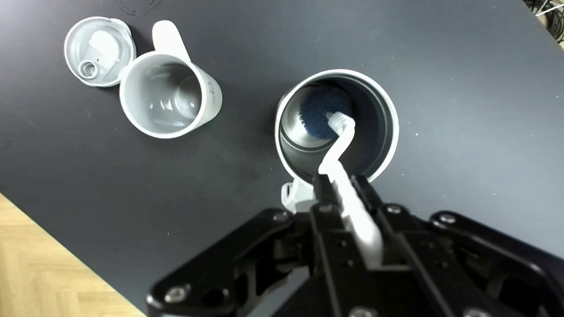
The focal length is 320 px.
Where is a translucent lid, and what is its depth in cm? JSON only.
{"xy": [99, 54], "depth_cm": 42.1}
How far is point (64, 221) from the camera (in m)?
0.477
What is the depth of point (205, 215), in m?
0.473
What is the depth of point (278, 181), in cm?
46.2
